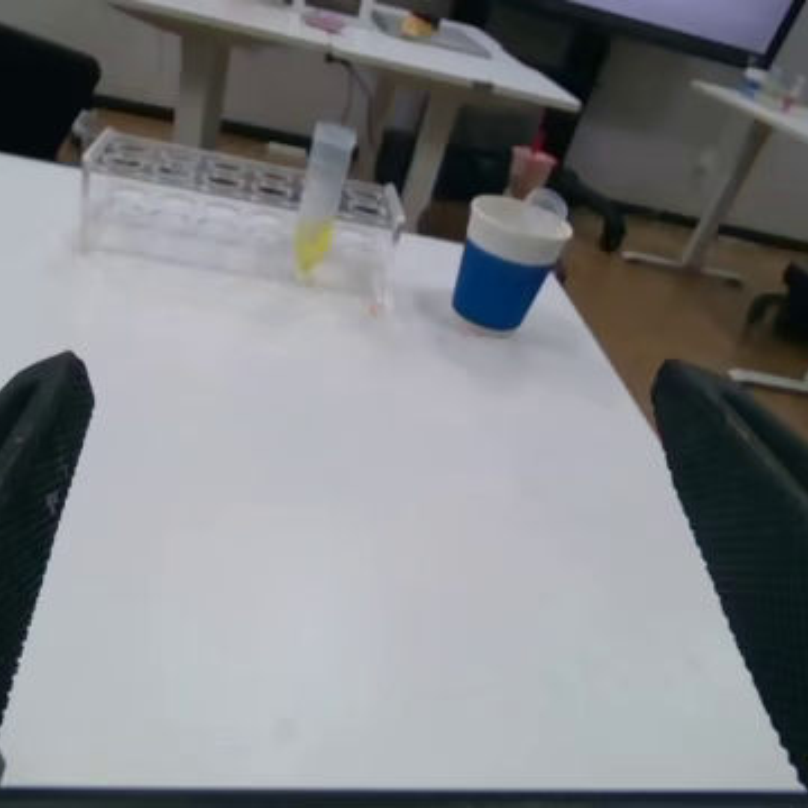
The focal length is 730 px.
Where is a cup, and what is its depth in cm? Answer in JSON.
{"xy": [519, 234], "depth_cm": 53.2}
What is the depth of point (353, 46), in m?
1.623
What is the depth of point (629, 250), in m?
3.127
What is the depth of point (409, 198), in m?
1.838
